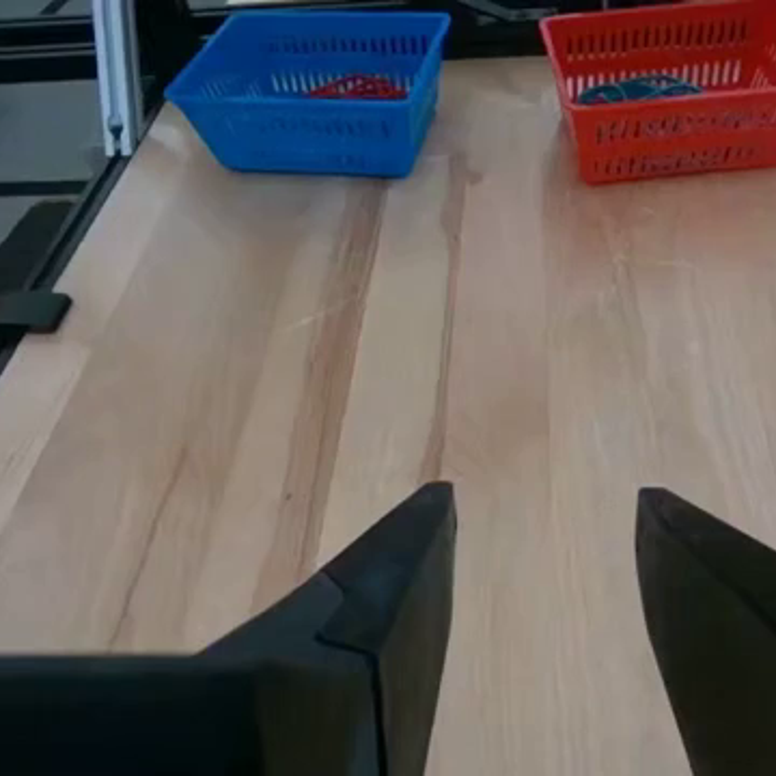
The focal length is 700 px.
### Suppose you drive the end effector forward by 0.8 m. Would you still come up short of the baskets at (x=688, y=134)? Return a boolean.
False

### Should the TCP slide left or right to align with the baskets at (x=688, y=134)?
Right

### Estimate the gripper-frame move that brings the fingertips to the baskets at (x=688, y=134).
0.103 m right, 0.053 m up and 0.319 m forward

